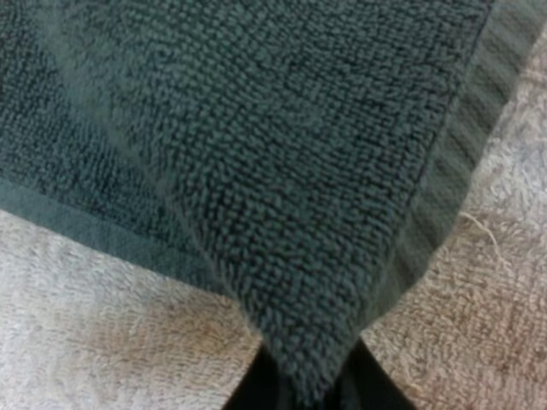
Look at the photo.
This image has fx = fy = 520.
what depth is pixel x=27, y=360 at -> The camera is 16.6 cm from pixel x=27, y=360.
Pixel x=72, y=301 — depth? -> Pixel x=72, y=301 sits about 16.3 cm away.
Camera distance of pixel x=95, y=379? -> 16.5 cm or so.
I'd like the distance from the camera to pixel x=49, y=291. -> It's 16.3 cm away.
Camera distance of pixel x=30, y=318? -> Pixel x=30, y=318 sits about 16.4 cm away.
